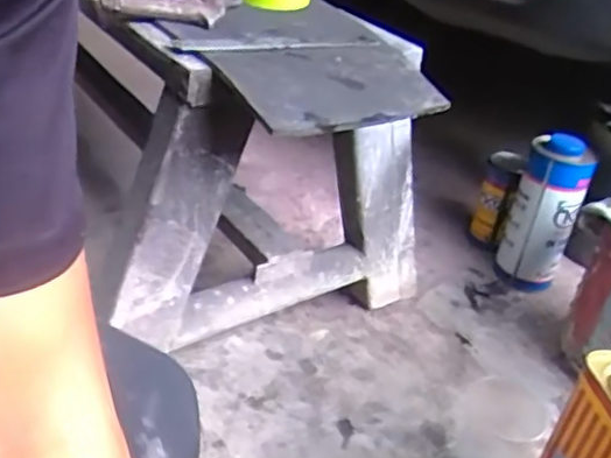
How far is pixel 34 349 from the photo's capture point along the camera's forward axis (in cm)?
27.4

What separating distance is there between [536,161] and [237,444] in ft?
1.71

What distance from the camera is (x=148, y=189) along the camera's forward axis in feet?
1.94

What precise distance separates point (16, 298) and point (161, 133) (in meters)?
0.34

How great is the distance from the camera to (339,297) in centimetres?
87.7

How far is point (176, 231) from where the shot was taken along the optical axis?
62.1cm

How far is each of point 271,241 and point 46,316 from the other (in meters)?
0.50

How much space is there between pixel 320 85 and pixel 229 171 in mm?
121

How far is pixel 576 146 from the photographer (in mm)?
846

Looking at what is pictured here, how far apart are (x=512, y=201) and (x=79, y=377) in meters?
0.75

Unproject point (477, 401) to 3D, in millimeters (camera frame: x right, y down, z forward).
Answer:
(186, 187, 736)

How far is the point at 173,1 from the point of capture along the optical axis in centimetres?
62.8

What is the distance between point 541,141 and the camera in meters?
0.88

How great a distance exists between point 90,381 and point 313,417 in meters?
0.45

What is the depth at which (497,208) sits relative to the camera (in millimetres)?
964

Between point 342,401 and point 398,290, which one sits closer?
point 342,401

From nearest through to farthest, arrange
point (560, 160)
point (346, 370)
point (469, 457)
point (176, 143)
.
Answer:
point (176, 143) → point (469, 457) → point (346, 370) → point (560, 160)

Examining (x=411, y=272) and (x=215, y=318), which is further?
(x=411, y=272)

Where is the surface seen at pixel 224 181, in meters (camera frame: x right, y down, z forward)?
(-0.073, -0.043, 0.619)

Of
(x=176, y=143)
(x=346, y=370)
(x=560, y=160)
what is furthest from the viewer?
(x=560, y=160)

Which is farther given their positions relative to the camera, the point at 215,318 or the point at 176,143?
the point at 215,318

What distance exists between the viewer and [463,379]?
0.77 meters

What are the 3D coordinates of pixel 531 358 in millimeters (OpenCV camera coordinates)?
(271, 155, 813)
